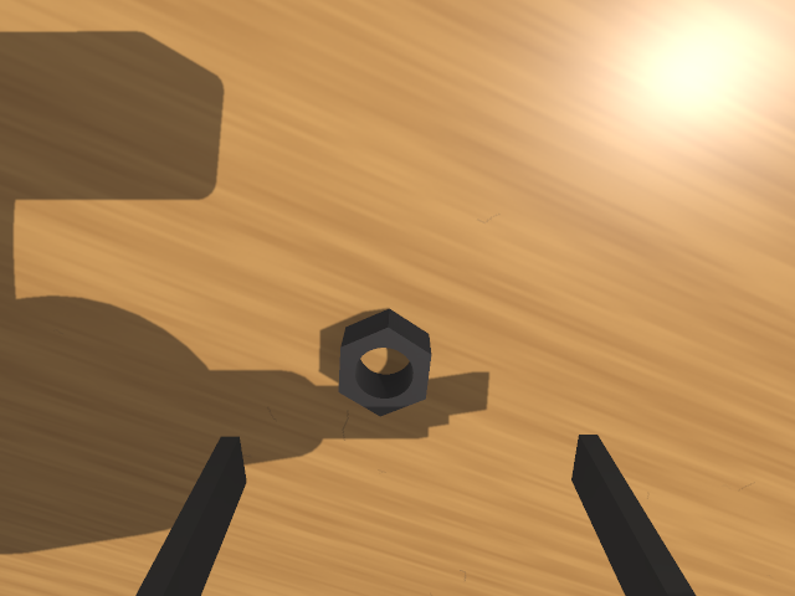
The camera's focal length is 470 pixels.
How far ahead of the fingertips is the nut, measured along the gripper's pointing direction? Looks like 2.1 cm.
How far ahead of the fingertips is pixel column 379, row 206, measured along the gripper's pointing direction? Looks like 2.6 cm.
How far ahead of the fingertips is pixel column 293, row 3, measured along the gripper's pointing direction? Looks like 2.6 cm.
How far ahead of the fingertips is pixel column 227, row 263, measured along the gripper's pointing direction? Looks like 2.6 cm.
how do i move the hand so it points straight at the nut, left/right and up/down Shift 0.5 cm left and 0.2 cm up.
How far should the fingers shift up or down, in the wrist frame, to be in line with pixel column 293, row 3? Pixel column 293, row 3 is 7.9 cm up.
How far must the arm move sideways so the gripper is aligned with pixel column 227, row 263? About 3.9 cm left, I think.
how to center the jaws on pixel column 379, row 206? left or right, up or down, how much 0.6 cm left and 4.2 cm up, roughly.
